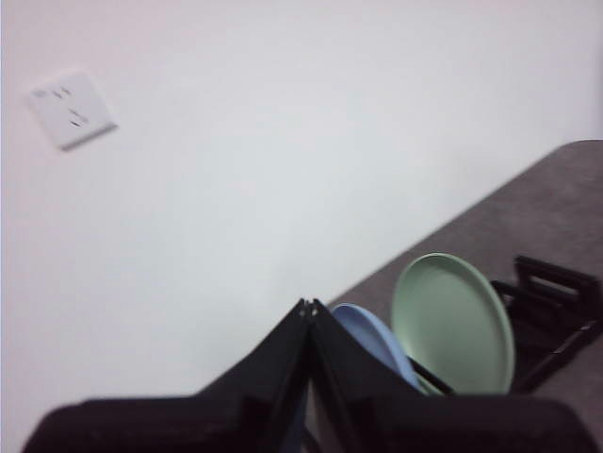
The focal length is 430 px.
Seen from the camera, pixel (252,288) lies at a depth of 79.7 centimetres.
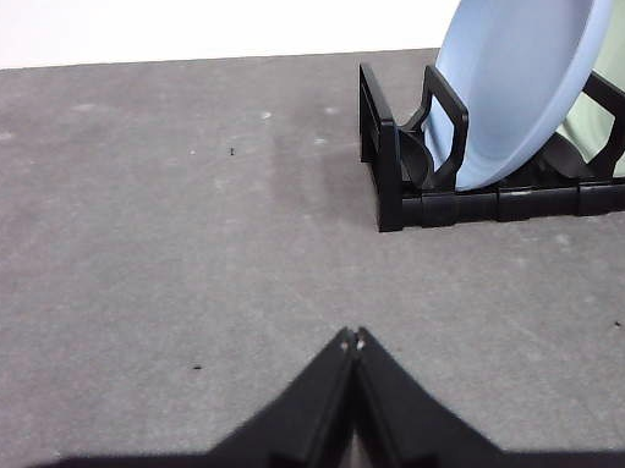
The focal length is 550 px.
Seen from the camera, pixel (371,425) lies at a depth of 9.5 centimetres.
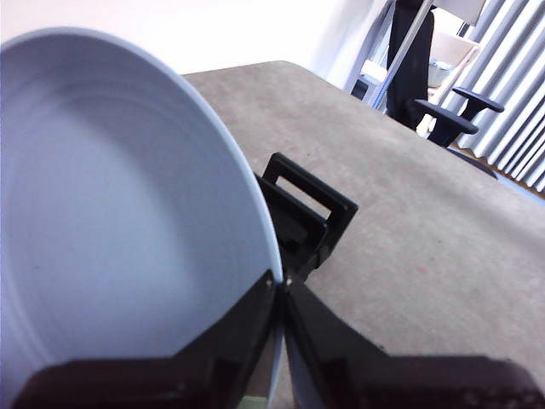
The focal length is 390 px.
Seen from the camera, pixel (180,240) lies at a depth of 16.2 centimetres.
